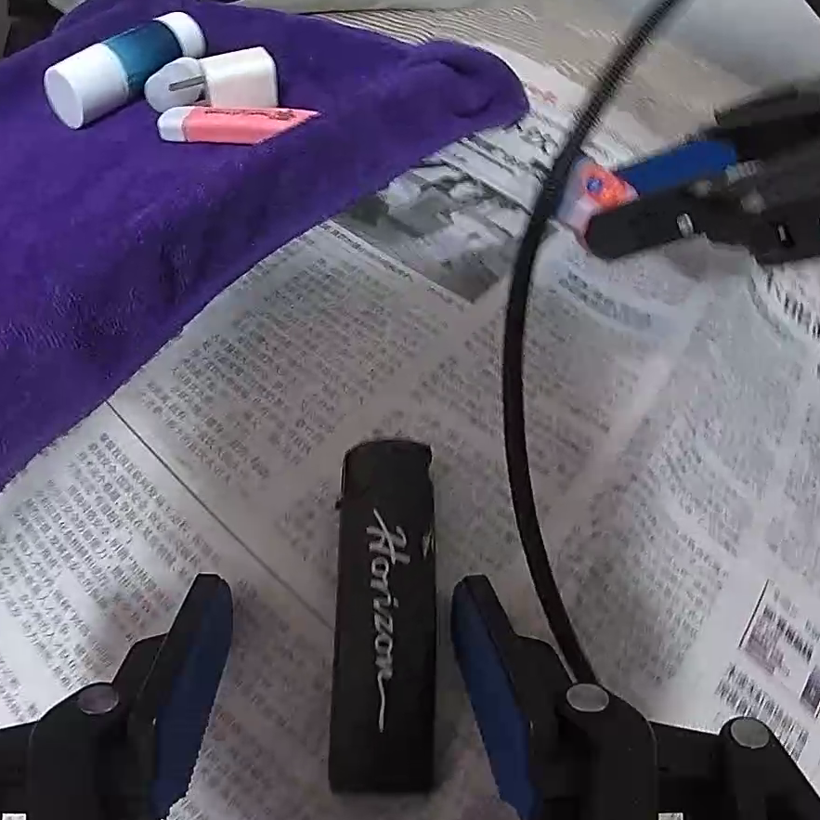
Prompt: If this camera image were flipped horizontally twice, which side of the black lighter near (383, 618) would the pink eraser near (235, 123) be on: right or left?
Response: left

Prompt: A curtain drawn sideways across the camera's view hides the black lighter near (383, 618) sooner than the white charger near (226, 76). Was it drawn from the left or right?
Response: right

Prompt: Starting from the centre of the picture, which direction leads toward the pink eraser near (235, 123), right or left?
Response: left

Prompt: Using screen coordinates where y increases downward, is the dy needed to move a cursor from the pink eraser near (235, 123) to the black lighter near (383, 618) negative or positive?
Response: positive

